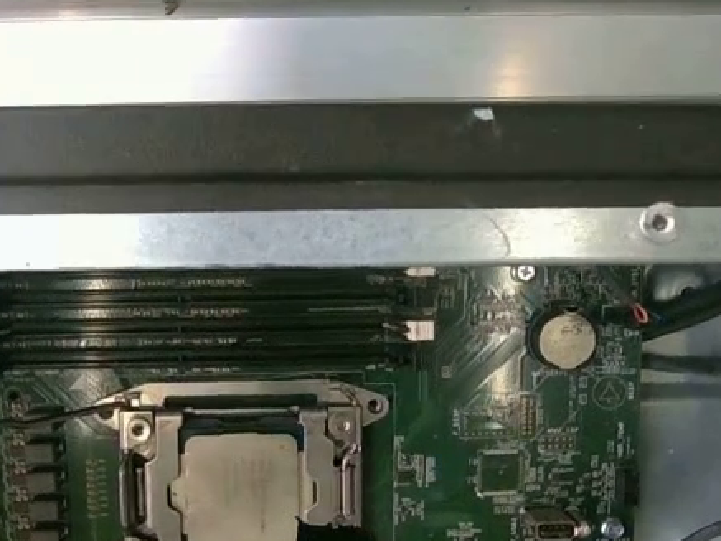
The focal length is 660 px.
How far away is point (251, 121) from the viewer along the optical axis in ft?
0.245

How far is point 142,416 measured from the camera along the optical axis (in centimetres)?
21.7

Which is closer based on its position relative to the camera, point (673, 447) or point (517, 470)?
point (517, 470)

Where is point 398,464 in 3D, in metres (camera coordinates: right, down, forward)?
(0.013, 0.070, 0.235)

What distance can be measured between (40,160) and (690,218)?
7.7cm

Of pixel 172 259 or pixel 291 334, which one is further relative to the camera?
pixel 291 334

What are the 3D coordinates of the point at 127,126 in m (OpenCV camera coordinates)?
(-0.026, -0.016, 0.072)

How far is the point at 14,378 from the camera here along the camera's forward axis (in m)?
0.215

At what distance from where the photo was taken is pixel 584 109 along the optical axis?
80mm

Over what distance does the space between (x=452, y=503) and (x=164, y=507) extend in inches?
4.08

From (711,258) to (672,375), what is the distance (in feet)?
0.658

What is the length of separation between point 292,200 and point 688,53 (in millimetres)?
240

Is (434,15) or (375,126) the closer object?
(375,126)

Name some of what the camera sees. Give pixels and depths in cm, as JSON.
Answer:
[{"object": "metal-framed motherboard socket", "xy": [136, 469], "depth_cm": 21.9}]

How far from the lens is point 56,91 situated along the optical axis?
0.236 m

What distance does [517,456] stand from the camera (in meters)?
0.241

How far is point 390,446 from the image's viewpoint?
235mm

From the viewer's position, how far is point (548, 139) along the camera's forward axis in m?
0.079
